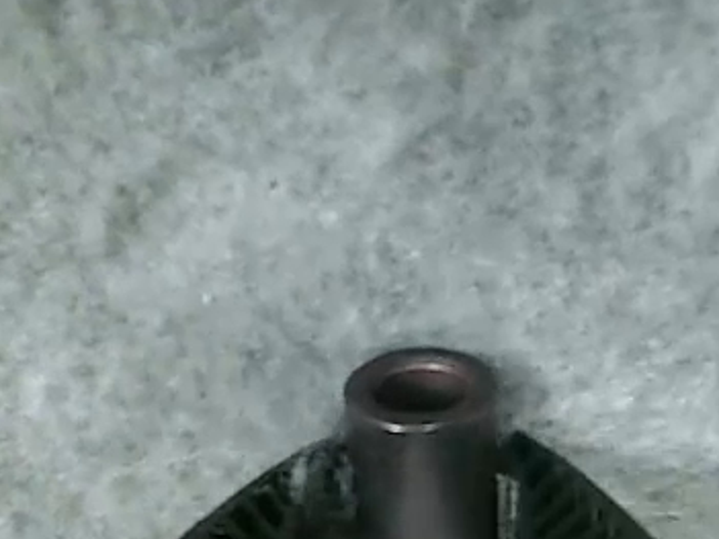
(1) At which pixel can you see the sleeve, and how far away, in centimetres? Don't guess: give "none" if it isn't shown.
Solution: x=423, y=505, 10.4 cm
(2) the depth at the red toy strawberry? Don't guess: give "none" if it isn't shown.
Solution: none
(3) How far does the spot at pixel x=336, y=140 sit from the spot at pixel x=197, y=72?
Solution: 1.6 cm
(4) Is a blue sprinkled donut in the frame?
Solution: no
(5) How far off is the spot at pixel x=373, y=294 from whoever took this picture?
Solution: 11.0 cm
